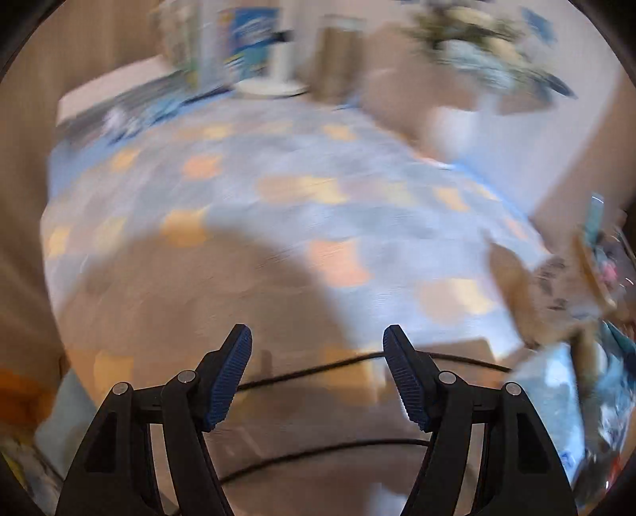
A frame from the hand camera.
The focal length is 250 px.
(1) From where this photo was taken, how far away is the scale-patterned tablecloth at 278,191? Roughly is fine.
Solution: 23 cm
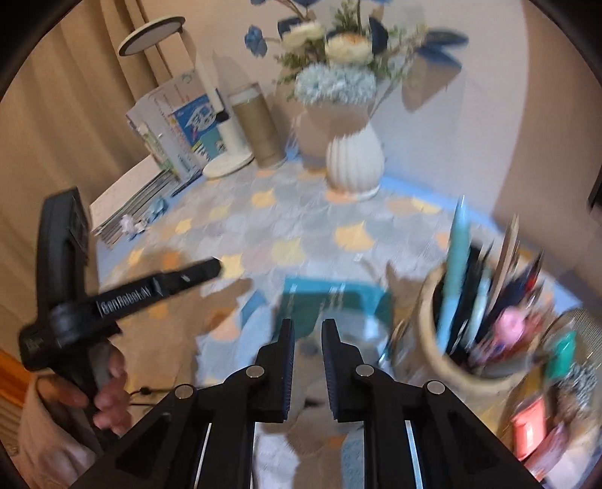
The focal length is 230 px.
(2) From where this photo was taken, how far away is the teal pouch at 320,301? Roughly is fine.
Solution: 27 cm
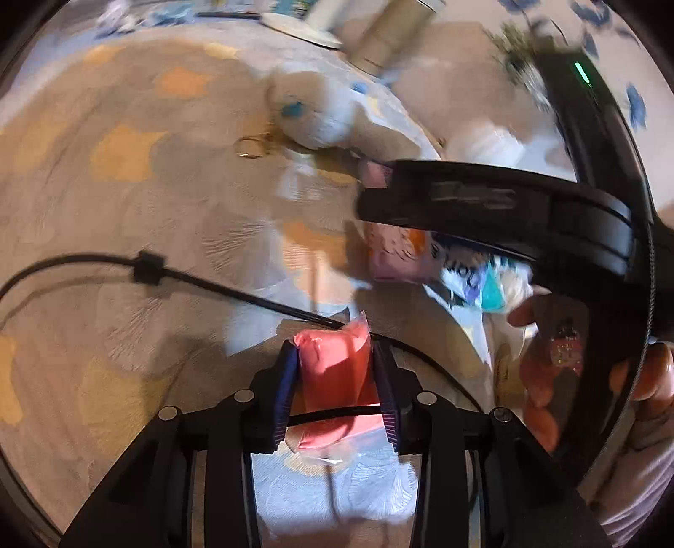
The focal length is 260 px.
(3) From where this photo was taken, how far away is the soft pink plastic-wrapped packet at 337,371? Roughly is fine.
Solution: 11 cm
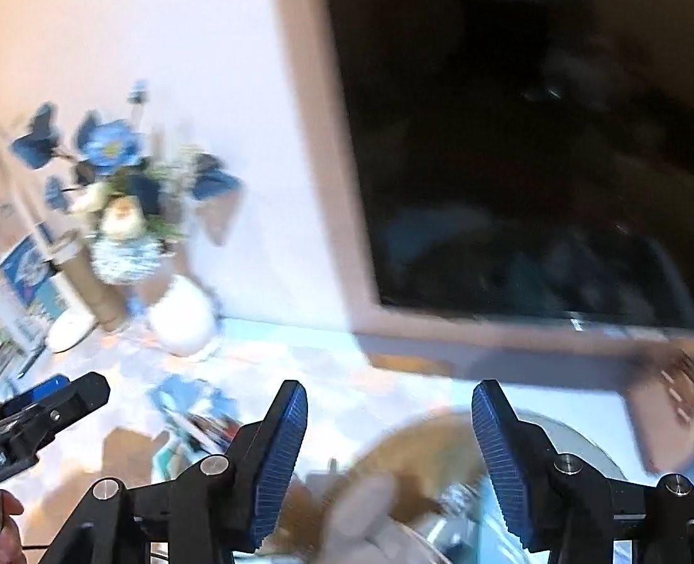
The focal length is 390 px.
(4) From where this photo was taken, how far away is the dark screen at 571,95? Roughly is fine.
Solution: 15 cm
